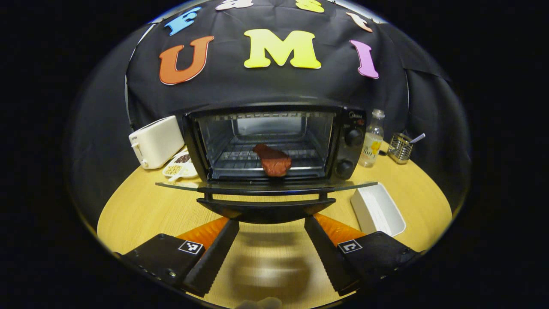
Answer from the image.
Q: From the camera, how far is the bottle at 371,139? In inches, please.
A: 10.9 inches
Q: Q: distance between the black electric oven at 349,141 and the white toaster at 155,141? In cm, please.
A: 51.7 centimetres
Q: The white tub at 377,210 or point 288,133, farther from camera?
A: point 288,133
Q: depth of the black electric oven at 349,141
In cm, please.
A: 20.1 centimetres
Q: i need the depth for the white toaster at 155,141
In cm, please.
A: 31.6 centimetres
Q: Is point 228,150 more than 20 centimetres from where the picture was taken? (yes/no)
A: yes
